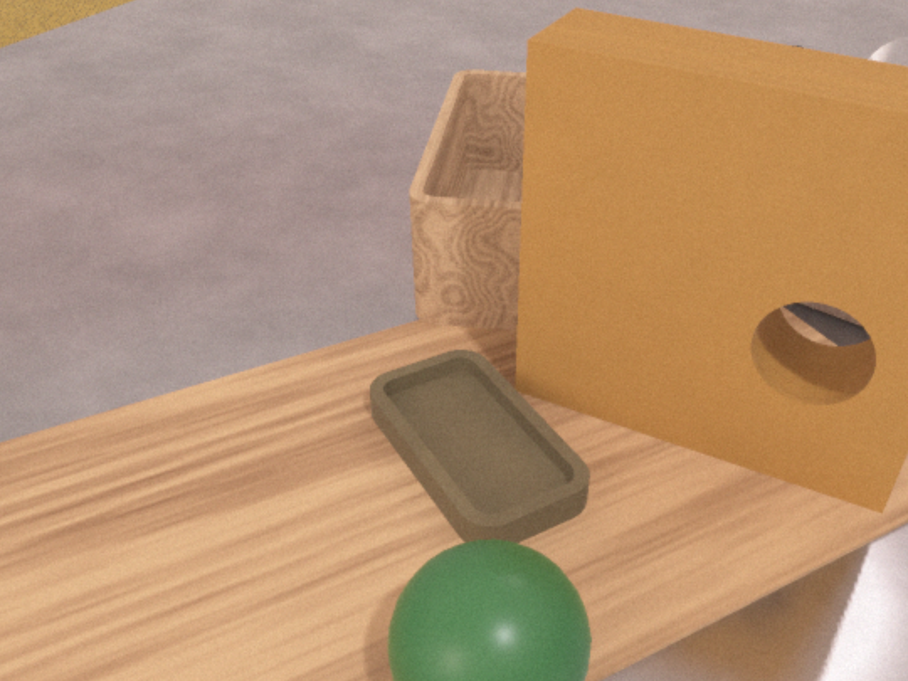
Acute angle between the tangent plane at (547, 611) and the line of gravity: 54°
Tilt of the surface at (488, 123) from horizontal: 90°
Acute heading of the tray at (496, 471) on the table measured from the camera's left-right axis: 61°
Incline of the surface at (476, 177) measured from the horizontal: 2°
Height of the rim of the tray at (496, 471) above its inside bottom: 0.8 centimeters
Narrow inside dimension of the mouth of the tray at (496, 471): 4.3 centimeters
